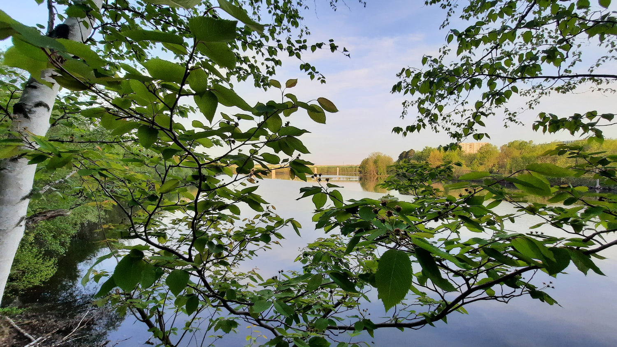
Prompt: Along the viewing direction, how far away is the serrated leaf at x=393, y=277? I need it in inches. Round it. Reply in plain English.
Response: Depth: 15 inches.

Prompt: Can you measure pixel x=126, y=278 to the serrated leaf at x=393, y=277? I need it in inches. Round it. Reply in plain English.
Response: ~16 inches

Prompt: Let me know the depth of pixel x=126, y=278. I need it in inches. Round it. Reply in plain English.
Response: Approximately 18 inches.

